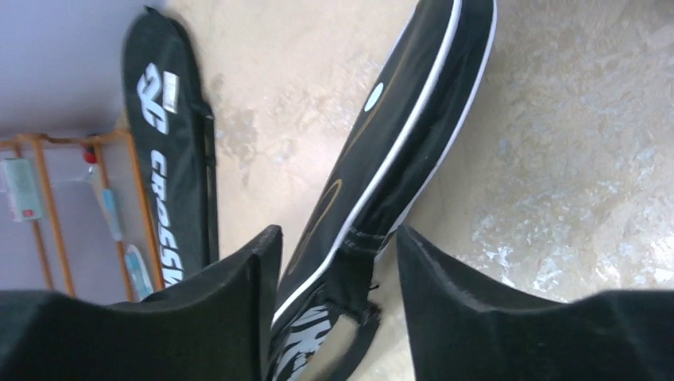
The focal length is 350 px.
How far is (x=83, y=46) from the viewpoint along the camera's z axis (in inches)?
22.59

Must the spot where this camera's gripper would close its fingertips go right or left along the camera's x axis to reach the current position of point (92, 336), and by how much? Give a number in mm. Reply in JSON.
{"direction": "left", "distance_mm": 28}

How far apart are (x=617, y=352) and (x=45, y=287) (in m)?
0.953

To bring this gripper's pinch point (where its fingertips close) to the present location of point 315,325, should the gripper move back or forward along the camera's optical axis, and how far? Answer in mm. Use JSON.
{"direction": "forward", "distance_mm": 48}

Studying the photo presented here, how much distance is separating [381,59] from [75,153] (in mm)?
793

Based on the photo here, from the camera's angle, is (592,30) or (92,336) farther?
(592,30)

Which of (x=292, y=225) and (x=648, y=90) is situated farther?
(x=292, y=225)

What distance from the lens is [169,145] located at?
577 mm

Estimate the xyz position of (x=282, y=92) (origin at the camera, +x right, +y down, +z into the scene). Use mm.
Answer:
(-78, -133, 440)

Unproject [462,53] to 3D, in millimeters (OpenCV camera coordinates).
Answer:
(52, -62, 150)

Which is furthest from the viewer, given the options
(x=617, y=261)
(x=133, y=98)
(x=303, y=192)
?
(x=133, y=98)

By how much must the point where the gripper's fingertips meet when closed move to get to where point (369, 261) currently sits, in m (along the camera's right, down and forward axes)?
(0.016, 0.019, 0.032)

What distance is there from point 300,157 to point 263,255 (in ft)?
1.119

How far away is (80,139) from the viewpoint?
696 millimetres

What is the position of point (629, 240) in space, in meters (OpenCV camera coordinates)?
(0.218, 0.033, 0.260)

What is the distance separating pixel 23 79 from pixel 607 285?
0.845 meters

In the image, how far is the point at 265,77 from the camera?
45.2cm

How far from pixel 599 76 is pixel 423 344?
10.31 inches

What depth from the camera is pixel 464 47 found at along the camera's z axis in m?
0.149

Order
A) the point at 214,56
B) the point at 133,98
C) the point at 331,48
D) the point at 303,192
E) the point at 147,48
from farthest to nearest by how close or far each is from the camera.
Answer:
the point at 133,98, the point at 147,48, the point at 214,56, the point at 303,192, the point at 331,48

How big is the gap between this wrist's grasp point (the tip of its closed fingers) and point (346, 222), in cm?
1.8

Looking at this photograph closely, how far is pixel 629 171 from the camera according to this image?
253 mm

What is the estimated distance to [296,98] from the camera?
42.9 cm

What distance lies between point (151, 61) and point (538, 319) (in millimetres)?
665

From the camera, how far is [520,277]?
311 mm

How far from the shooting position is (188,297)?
2.84 inches
